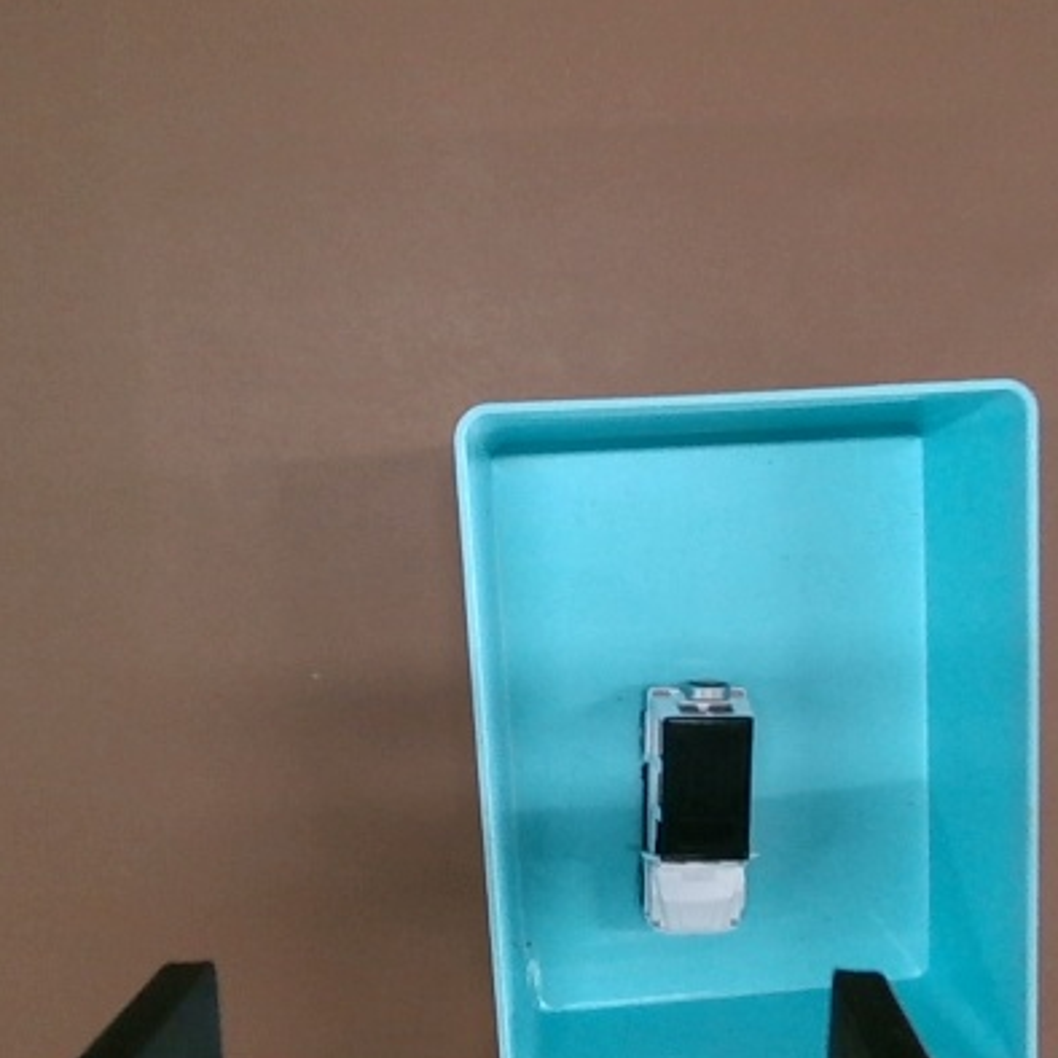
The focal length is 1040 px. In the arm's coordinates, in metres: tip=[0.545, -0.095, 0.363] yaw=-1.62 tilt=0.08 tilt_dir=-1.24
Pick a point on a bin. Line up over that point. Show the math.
Bin: at (976, 753)
Going straight down, the gripper lands at: (524, 674)
Offset right in the image: about 0.214 m
Offset up in the image: about -0.037 m
Image right, in the arm's axes = (cos(yaw), sin(yaw)) = (cos(-1.62), sin(-1.62)) = (-0.049, -0.999)
Image up, in the arm's axes = (-sin(yaw), cos(yaw)) = (0.999, -0.049)
Move = offset right * image right + offset up * image up = 0.214 * (-0.049, -0.999) + (-0.037) * (0.999, -0.049) = (-0.047, -0.212) m
Goal = tip + move = (0.545, -0.095) + (-0.047, -0.212) = (0.498, -0.307) m
Distance to move = sqrt((-0.047)^2 + (-0.212)^2) = 0.217 m
Already lined up (within 0.02 m)? 0.217 >= 0.02, so no
